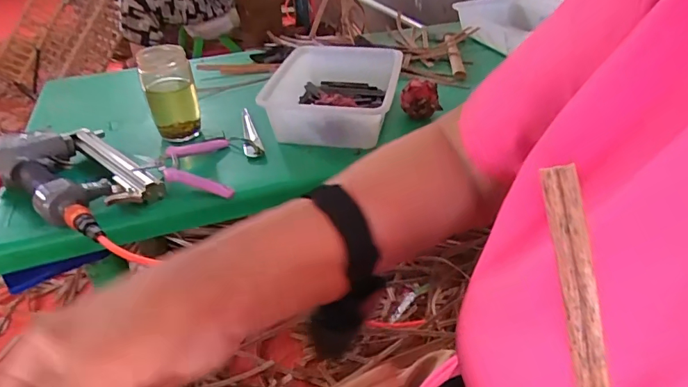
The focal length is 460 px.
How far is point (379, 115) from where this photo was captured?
67.8cm

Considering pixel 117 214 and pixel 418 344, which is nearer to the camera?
pixel 117 214

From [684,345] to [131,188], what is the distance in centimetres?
60.3

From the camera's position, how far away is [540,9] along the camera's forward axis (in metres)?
1.319

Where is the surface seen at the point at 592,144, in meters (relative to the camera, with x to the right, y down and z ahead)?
(0.107, -0.021, 0.198)

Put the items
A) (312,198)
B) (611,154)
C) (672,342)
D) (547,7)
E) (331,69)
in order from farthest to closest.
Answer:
1. (547,7)
2. (331,69)
3. (312,198)
4. (611,154)
5. (672,342)

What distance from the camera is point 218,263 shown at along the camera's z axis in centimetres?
22.9

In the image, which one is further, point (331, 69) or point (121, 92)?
point (121, 92)

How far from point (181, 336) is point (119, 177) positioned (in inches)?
18.76

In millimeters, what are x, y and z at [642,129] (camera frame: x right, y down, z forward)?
(120, -25, 185)

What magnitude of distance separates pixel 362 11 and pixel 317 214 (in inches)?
88.67

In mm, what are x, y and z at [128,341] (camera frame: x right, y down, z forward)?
(-91, 62, 195)

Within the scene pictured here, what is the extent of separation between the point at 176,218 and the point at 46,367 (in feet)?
1.459

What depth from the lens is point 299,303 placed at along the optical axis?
0.270m

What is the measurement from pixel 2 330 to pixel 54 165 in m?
0.661

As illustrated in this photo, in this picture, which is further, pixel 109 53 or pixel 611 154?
pixel 109 53

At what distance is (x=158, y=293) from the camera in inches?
8.42

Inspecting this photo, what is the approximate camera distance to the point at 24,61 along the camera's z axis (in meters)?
2.320

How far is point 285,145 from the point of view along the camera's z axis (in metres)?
0.752

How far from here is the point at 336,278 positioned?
28.1 cm

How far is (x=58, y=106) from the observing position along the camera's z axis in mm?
1115

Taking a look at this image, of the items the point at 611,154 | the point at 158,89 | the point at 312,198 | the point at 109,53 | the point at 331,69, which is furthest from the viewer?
the point at 109,53

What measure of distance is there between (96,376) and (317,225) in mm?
127
